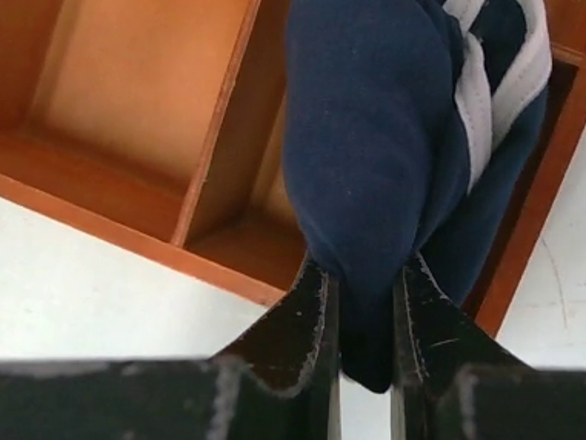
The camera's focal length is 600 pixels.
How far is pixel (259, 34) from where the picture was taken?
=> 163 mm
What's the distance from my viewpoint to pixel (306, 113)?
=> 123 mm
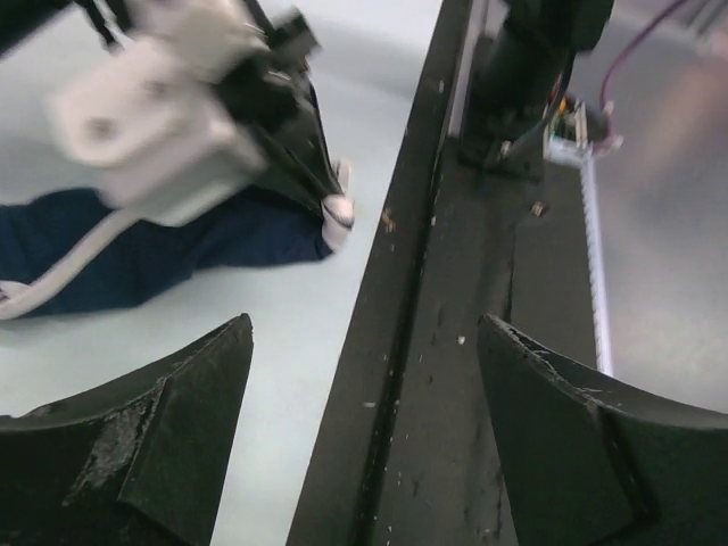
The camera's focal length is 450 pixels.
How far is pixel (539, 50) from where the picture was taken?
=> 331 mm
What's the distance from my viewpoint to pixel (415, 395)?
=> 243 mm
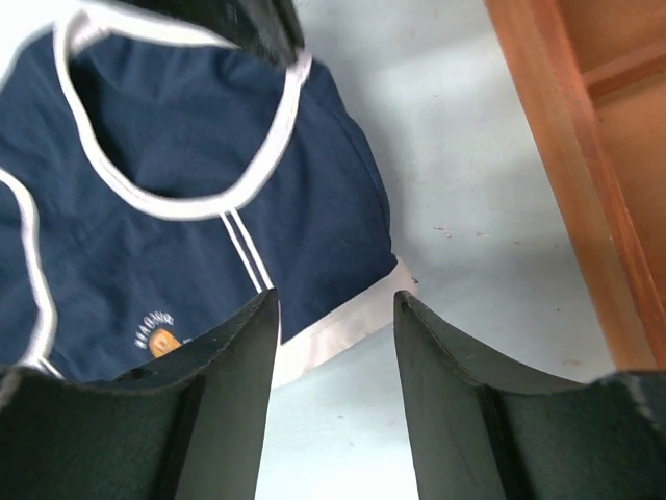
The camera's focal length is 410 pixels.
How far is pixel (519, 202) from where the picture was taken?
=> 163 mm
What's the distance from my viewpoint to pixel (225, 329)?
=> 103 mm
